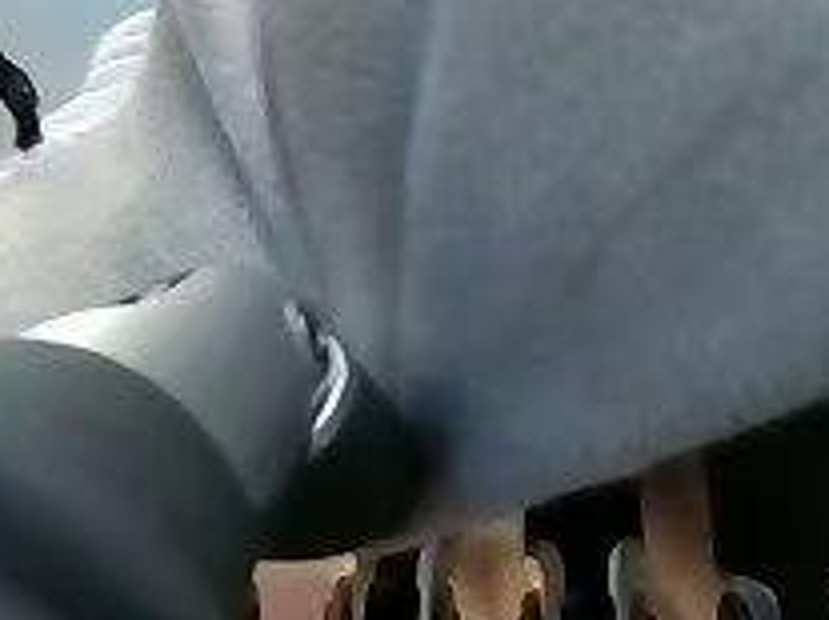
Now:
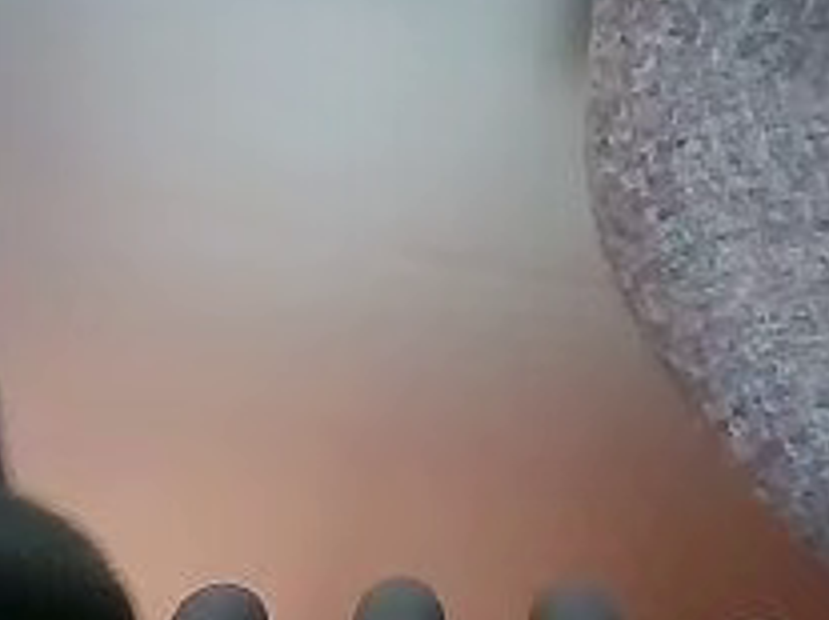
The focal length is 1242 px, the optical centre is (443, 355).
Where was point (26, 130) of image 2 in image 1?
out of view
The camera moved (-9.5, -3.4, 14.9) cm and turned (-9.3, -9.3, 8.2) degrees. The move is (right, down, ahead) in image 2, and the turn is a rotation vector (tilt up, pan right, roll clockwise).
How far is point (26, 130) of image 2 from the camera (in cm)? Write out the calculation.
Match in image 1: out of view, so can't triangulate
Estimated depth: about 86.6 cm
